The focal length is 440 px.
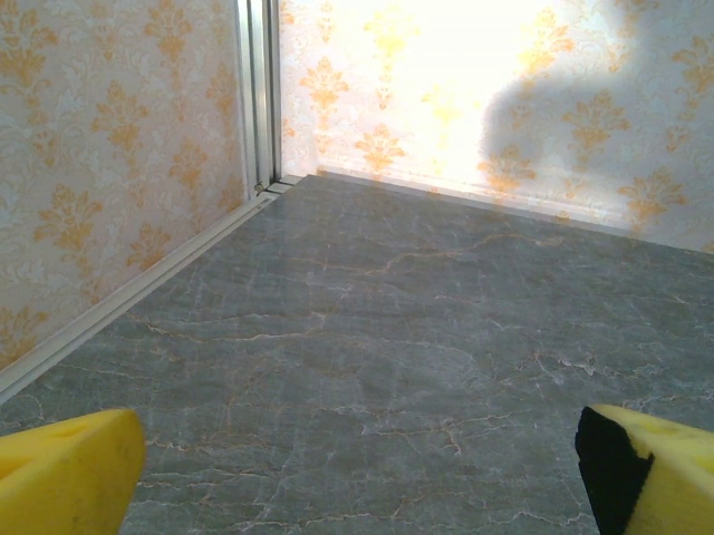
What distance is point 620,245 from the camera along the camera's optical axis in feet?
1.368

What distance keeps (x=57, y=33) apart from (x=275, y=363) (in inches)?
10.43

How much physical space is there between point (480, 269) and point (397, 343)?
0.123 meters

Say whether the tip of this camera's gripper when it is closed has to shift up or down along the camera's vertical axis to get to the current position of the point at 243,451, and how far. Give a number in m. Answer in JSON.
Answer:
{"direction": "down", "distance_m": 0.055}

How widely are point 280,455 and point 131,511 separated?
67 mm

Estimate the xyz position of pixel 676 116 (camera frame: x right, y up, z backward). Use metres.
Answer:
(0.298, 0.139, -0.398)

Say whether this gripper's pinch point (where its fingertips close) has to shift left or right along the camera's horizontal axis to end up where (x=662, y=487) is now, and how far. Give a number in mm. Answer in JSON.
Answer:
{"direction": "right", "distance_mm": 47}

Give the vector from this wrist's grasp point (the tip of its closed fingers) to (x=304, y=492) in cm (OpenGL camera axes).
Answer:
(-2.3, -6.7, -10.4)

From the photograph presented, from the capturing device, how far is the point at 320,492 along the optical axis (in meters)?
0.198

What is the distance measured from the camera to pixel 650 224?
0.445 meters

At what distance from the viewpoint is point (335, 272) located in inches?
13.77

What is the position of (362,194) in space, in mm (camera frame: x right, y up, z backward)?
(12, 82, -484)

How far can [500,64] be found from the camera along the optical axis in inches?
16.84

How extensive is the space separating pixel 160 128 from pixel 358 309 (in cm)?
25.4

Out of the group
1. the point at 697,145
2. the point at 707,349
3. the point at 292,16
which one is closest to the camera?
the point at 707,349

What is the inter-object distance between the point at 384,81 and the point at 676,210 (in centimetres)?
32.4

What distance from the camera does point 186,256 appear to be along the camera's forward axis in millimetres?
369

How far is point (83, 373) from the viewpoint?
24.8 cm

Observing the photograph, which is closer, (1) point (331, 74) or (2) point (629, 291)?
(2) point (629, 291)

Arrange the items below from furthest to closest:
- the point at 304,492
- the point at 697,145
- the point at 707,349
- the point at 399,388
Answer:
1. the point at 697,145
2. the point at 707,349
3. the point at 399,388
4. the point at 304,492

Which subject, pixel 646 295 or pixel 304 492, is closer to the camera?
pixel 304 492

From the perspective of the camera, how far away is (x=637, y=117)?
1.340 feet

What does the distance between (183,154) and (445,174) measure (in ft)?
0.922

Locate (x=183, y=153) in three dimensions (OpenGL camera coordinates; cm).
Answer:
(-16.7, 11.5, -43.5)

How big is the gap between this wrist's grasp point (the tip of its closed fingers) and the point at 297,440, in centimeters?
14.0

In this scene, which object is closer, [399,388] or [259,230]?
[399,388]

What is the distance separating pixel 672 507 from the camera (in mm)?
66
